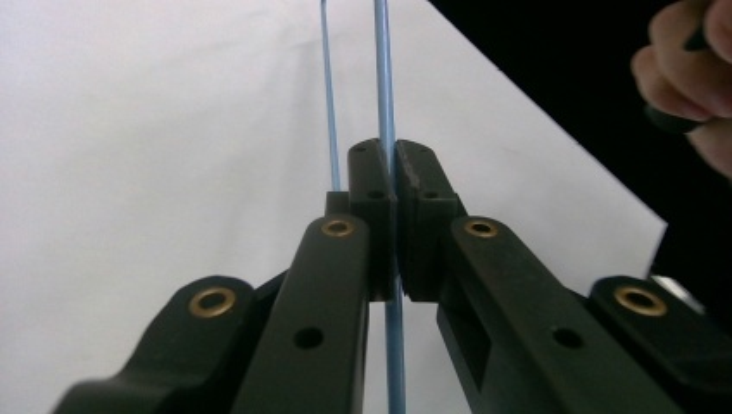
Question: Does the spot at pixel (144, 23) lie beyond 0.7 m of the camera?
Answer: no

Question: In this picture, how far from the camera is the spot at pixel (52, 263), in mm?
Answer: 178 mm

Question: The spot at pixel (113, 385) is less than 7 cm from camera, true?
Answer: yes

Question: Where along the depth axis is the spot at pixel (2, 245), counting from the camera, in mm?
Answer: 174 mm

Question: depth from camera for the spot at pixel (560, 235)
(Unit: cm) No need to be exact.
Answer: 33 cm

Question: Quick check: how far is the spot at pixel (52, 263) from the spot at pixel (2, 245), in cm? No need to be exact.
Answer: 2 cm

